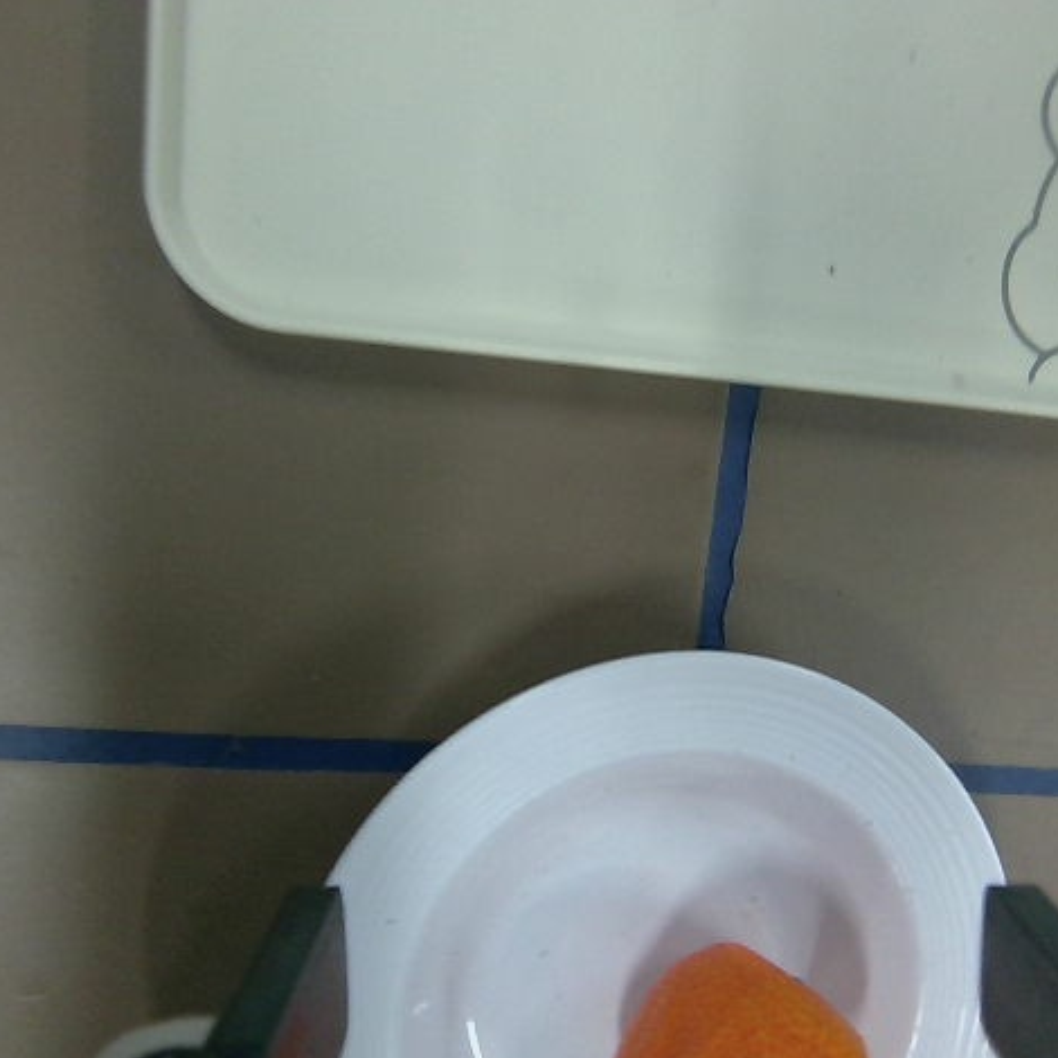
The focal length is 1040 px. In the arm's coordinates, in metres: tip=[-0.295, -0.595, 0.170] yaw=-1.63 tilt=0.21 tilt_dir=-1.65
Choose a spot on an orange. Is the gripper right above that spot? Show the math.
Orange: pixel (725, 1014)
Going straight down, the gripper lands at: (501, 664)
Error right in the picture ~ 0.061 m
Error up in the picture ~ -0.102 m
Picture right, in the arm's axes = (cos(yaw), sin(yaw)) = (cos(-1.63), sin(-1.63)) = (-0.059, -0.998)
Picture up, in the arm's axes = (-sin(yaw), cos(yaw)) = (0.998, -0.059)
Move = error right * picture right + error up * picture up = 0.061 * (-0.059, -0.998) + (-0.102) * (0.998, -0.059) = (-0.105, -0.055) m
Target = tip + move = (-0.295, -0.595) + (-0.105, -0.055) = (-0.400, -0.650) m
Distance to move = sqrt((-0.105)**2 + (-0.055)**2) = 0.119 m
Lined up (within 0.02 m)? 0.119 >= 0.02, so no
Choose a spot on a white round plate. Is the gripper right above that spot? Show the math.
White round plate: pixel (644, 811)
Going straight down, the gripper lands at: (501, 664)
Error right in the picture ~ 0.042 m
Error up in the picture ~ -0.045 m
Picture right, in the arm's axes = (cos(yaw), sin(yaw)) = (cos(-1.63), sin(-1.63)) = (-0.059, -0.998)
Picture up, in the arm's axes = (-sin(yaw), cos(yaw)) = (0.998, -0.059)
Move = error right * picture right + error up * picture up = 0.042 * (-0.059, -0.998) + (-0.045) * (0.998, -0.059) = (-0.047, -0.039) m
Target = tip + move = (-0.295, -0.595) + (-0.047, -0.039) = (-0.342, -0.634) m
Distance to move = sqrt((-0.047)**2 + (-0.039)**2) = 0.061 m
Lined up (within 0.02 m)? 0.061 >= 0.02, so no
